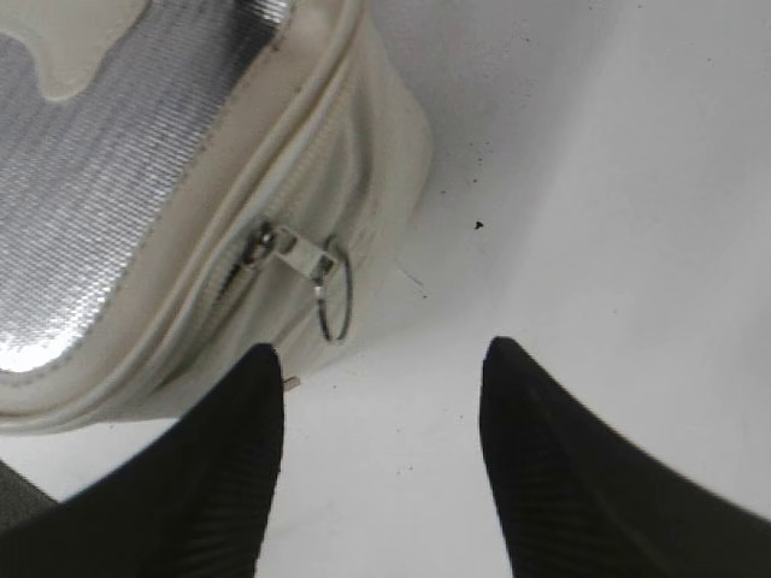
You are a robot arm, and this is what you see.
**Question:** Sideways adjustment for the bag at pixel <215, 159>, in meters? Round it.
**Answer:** For the bag at pixel <215, 159>: 0.04 meters left.

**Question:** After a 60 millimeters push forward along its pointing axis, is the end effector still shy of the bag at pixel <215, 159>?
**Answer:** No

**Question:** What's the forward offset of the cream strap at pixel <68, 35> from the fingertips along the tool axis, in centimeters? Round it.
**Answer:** 6 centimeters from the fingertips.

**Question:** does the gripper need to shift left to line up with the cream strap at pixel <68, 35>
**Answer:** Yes

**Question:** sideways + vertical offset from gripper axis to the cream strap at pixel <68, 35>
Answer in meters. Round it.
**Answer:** Move 0.07 meters left and 0.06 meters up.

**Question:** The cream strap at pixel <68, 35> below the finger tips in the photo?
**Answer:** No.

